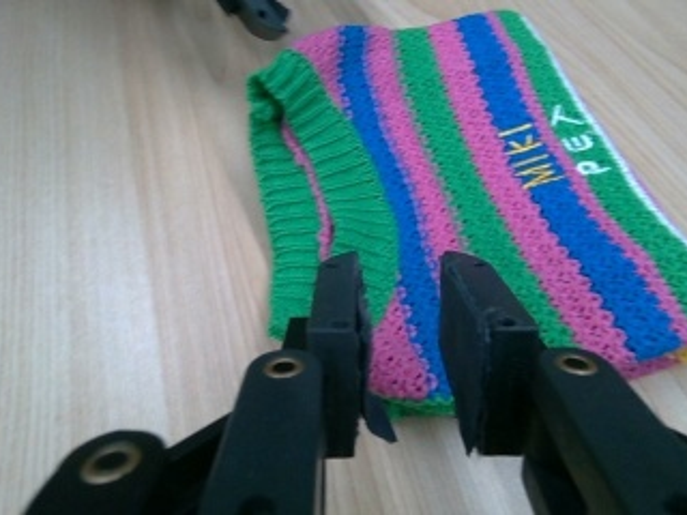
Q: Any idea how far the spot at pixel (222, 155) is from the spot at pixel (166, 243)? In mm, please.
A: 46
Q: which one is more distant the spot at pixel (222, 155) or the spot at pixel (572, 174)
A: spot at pixel (222, 155)
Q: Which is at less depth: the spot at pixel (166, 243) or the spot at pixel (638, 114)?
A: spot at pixel (166, 243)
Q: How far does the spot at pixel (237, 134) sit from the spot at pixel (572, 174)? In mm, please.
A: 137
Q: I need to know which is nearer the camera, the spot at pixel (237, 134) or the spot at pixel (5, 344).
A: spot at pixel (5, 344)
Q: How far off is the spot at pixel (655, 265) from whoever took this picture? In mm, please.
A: 150
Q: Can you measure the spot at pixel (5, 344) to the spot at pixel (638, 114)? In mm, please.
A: 274
